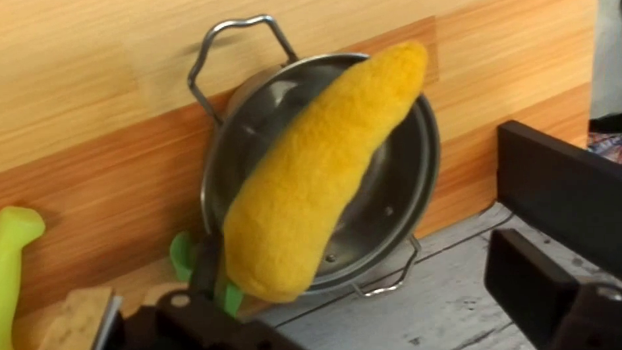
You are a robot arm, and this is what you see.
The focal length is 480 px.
1. What depth would a depth sensor at the camera report for the surface at <568, 163>?
8.5 inches
2. Estimate depth: the carrot plush toy at pixel <315, 176>.
6.3 inches
3. The surface at <438, 8> and the surface at <553, 115>: which one is nearer to the camera?
The surface at <438, 8>
4. Compute the norm of the vector from the surface at <169, 349> to the carrot plush toy at pixel <315, 176>.
2.9 inches
5. how far away is the silver pot at pixel <433, 149> from the surface at <438, 8>
2.4 inches
6. Order the silver pot at pixel <433, 149> and the surface at <615, 77> by distance to the camera: which is closest?
The silver pot at pixel <433, 149>
7. Distance from camera to the surface at <33, 296>: does it exceed 4.5 inches?
Yes
